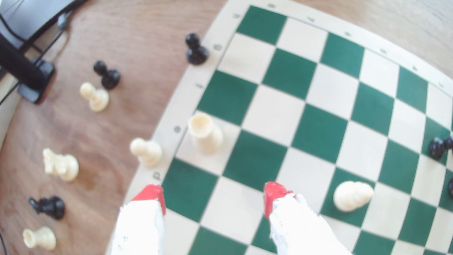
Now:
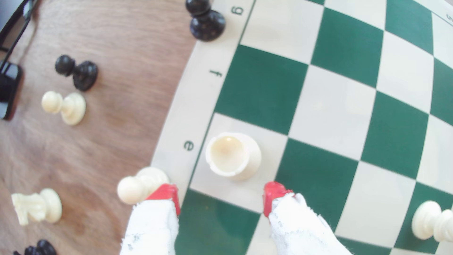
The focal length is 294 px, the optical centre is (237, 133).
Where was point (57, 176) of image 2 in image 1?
[78, 146]
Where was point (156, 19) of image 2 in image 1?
[164, 47]
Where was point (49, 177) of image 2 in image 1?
[71, 147]
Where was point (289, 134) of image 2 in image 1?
[242, 126]
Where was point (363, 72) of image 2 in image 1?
[297, 89]
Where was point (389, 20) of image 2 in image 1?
[324, 57]
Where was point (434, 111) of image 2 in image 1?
[355, 118]
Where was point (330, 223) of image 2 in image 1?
hidden
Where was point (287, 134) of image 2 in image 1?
[240, 126]
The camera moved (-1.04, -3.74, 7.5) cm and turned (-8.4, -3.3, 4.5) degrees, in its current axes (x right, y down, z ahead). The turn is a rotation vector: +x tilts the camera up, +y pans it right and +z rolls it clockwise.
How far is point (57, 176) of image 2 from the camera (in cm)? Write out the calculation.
Same point in image 1: (78, 146)
Lens distortion: too large to triangulate
Depth ≈ 14.7 cm
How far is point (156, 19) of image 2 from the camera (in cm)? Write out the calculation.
Same point in image 1: (164, 47)
Lens distortion: too large to triangulate
Depth ≈ 15.1 cm
